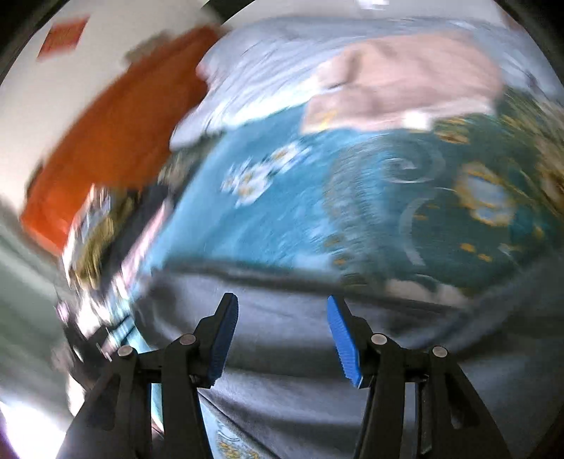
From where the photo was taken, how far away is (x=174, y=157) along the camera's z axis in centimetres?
85.6

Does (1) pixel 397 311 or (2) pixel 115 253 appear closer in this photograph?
(1) pixel 397 311

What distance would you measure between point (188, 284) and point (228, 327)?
24.2cm

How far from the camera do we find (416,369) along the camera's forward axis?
0.192 feet

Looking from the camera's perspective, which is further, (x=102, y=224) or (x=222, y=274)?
(x=102, y=224)

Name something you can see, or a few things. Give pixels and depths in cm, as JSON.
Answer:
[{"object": "blanket", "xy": [247, 226], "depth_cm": 30.2}, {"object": "pale pink garment", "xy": [405, 81], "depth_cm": 25.3}]

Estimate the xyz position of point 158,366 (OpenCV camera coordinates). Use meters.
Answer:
(-0.047, 0.048, 0.063)

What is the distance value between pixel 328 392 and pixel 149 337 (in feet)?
1.025

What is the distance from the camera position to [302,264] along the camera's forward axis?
216 mm

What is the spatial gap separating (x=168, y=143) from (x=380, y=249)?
46.13 inches

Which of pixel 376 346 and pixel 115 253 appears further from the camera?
pixel 115 253

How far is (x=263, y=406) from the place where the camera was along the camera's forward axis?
0.156 meters

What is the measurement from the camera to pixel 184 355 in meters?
0.067

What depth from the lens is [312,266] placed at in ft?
0.685

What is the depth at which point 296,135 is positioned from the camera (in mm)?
363

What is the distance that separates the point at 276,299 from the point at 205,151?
586 millimetres

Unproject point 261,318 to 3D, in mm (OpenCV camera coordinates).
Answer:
(-20, 77, 210)

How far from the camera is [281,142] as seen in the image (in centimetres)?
38.1
